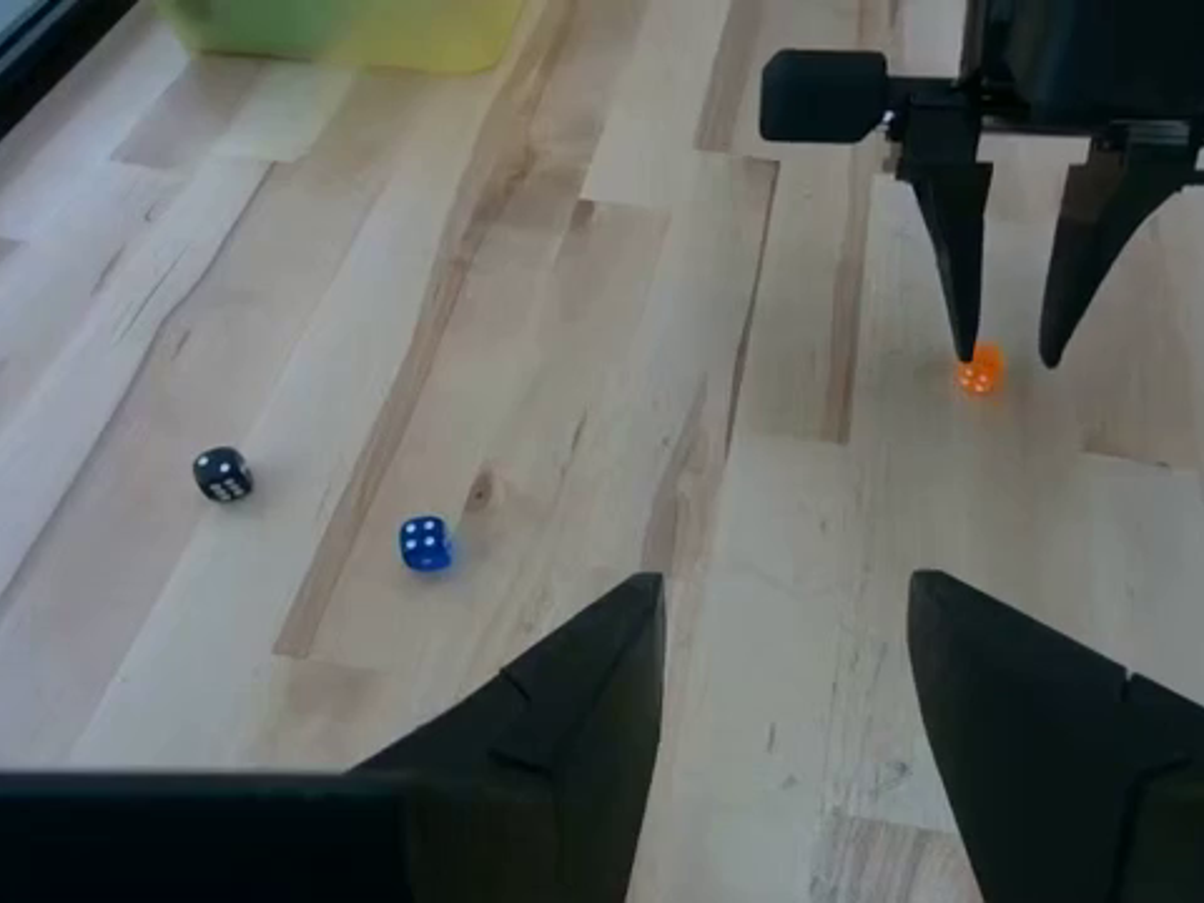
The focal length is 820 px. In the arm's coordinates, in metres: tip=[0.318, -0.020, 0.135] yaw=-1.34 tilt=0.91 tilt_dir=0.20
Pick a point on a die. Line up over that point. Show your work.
Die: at (224, 477)
Where the gripper would land: (736, 797)
Offset right in the picture ≈ -0.173 m
Offset up in the picture ≈ 0.097 m
Picture right, in the arm's axes = (cos(yaw), sin(yaw)) = (cos(-1.34), sin(-1.34)) = (0.229, -0.973)
Picture up, in the arm's axes = (-sin(yaw), cos(yaw)) = (0.973, 0.229)
Move = offset right × picture right + offset up × picture up = -0.173 × (0.229, -0.973) + 0.097 × (0.973, 0.229) = (0.055, 0.191) m
Goal = tip + move = (0.318, -0.020) + (0.055, 0.191) = (0.373, 0.171) m
Distance to move = √(0.055² + 0.191²) = 0.199 m
Lined up before the move (within 0.02 m)? 0.199 ≥ 0.02, so no
